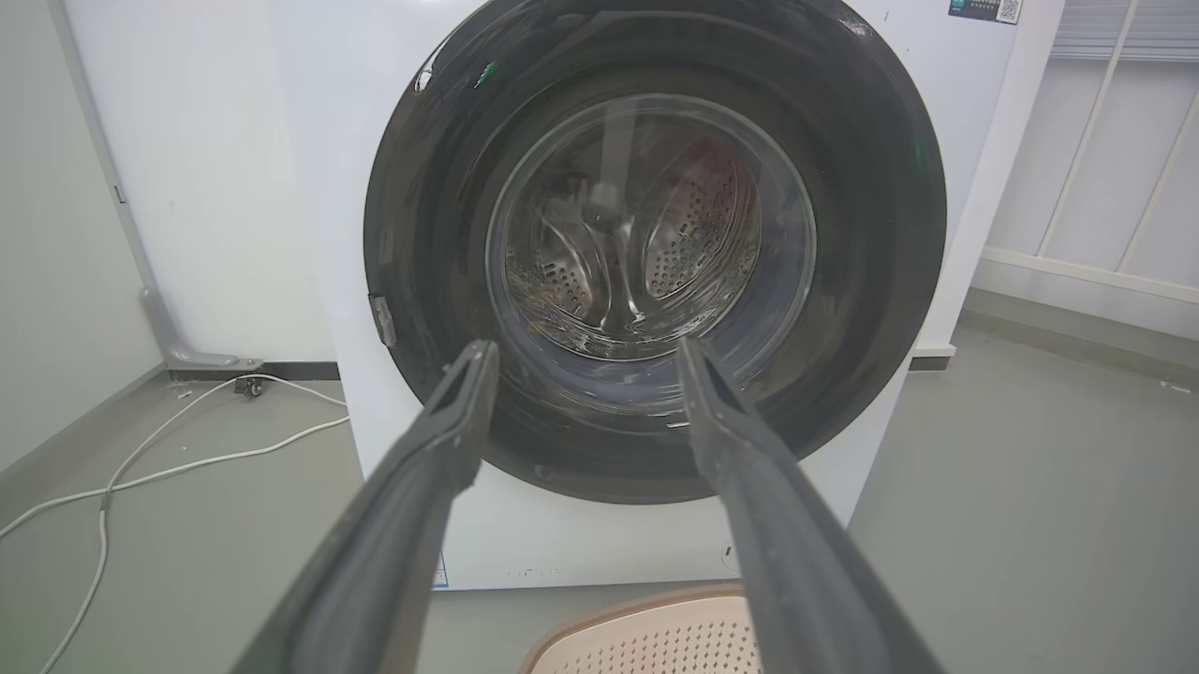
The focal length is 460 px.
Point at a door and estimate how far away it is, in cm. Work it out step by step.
Position in the image: (422, 235)
Opposite edges: (364, 252), (942, 252)
Size in the image = 942 - 364 = 578 px
True size ≈ 48.6 cm
Distance = focal length * true size / size in the image = 460 * 48.6 / 578 = 38.7 cm
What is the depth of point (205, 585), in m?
0.641
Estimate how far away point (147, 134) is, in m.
0.872
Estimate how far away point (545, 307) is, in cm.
49.6
